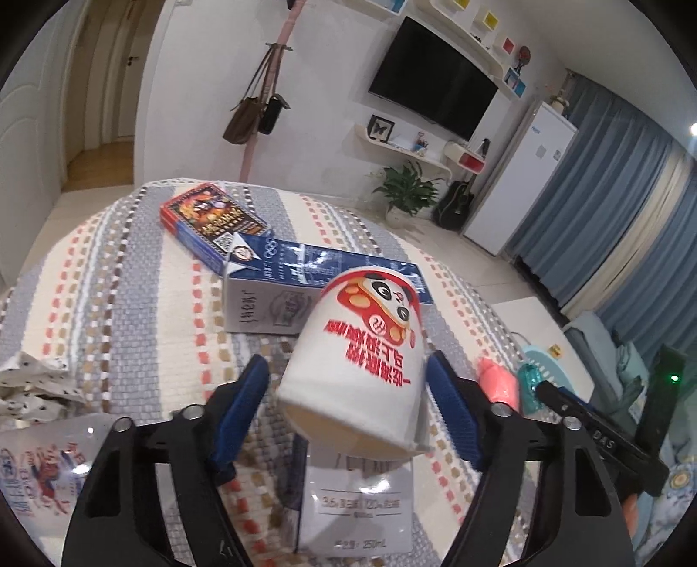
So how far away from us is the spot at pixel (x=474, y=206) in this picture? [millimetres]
About 2430 mm.
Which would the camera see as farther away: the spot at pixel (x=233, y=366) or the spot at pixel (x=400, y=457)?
The spot at pixel (x=233, y=366).
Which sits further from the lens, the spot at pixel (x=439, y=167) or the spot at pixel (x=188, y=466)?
The spot at pixel (x=439, y=167).
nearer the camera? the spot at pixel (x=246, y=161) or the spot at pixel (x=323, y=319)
The spot at pixel (x=323, y=319).
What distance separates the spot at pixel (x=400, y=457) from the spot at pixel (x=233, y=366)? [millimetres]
About 109 mm.
